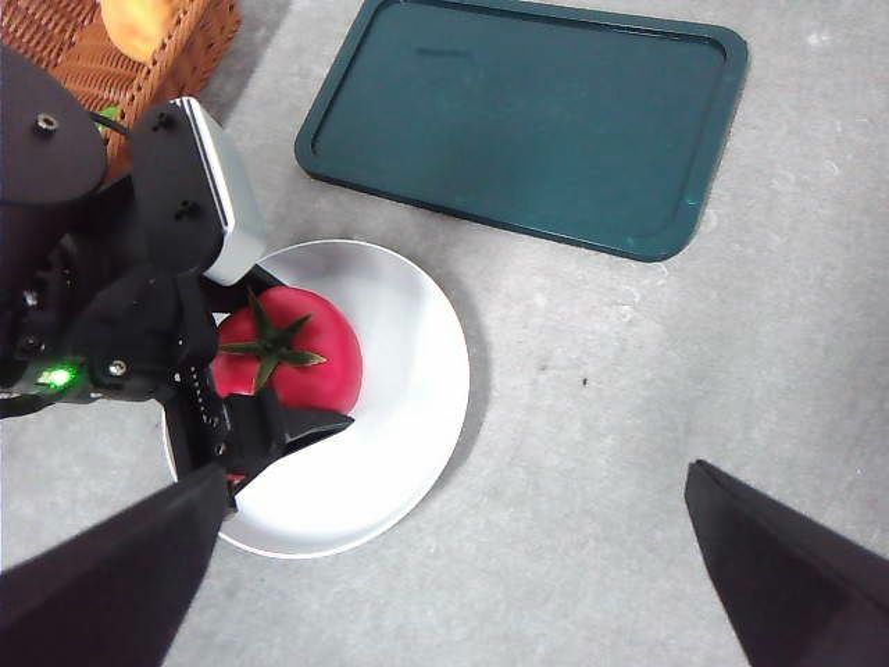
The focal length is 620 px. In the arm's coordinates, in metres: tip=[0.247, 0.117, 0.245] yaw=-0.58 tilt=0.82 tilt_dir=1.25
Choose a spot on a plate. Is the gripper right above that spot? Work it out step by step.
Plate: pixel (404, 418)
Where the gripper would land: (569, 558)
Offset right in the picture: about -0.087 m
Offset up in the picture: about 0.074 m
Picture right, in the arm's axes = (cos(yaw), sin(yaw)) = (cos(-0.58), sin(-0.58)) = (0.836, -0.548)
Picture up, in the arm's axes = (-sin(yaw), cos(yaw)) = (0.548, 0.836)
Move = offset right * picture right + offset up * picture up = -0.087 * (0.836, -0.548) + 0.074 * (0.548, 0.836) = (-0.032, 0.110) m
Target = tip + move = (0.247, 0.117) + (-0.032, 0.110) = (0.215, 0.227) m
Length of the move = sqrt((-0.032)^2 + 0.110^2) = 0.115 m
Lined up (within 0.02 m)? 0.115 >= 0.02, so no
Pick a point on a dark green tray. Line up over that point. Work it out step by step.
Dark green tray: pixel (528, 117)
Where the gripper would land: (569, 558)
Offset right in the picture: about -0.006 m
Offset up in the picture: about 0.271 m
Picture right, in the arm's axes = (cos(yaw), sin(yaw)) = (cos(-0.58), sin(-0.58)) = (0.836, -0.548)
Picture up, in the arm's axes = (-sin(yaw), cos(yaw)) = (0.548, 0.836)
Move = offset right * picture right + offset up * picture up = -0.006 * (0.836, -0.548) + 0.271 * (0.548, 0.836) = (0.143, 0.230) m
Target = tip + move = (0.247, 0.117) + (0.143, 0.230) = (0.390, 0.347) m
Length of the move = sqrt(0.143^2 + 0.230^2) = 0.271 m
Already lined up (within 0.02 m)? 0.271 >= 0.02, so no
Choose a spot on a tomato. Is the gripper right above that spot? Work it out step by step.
Tomato: pixel (288, 349)
Where the gripper would land: (569, 558)
Offset right in the picture: about -0.112 m
Offset up in the picture: about 0.084 m
Picture right, in the arm's axes = (cos(yaw), sin(yaw)) = (cos(-0.58), sin(-0.58)) = (0.836, -0.548)
Picture up, in the arm's axes = (-sin(yaw), cos(yaw)) = (0.548, 0.836)
Move = offset right * picture right + offset up * picture up = -0.112 * (0.836, -0.548) + 0.084 * (0.548, 0.836) = (-0.048, 0.132) m
Target = tip + move = (0.247, 0.117) + (-0.048, 0.132) = (0.199, 0.249) m
Length of the move = sqrt((-0.048)^2 + 0.132^2) = 0.140 m
Lined up (within 0.02 m)? 0.140 >= 0.02, so no
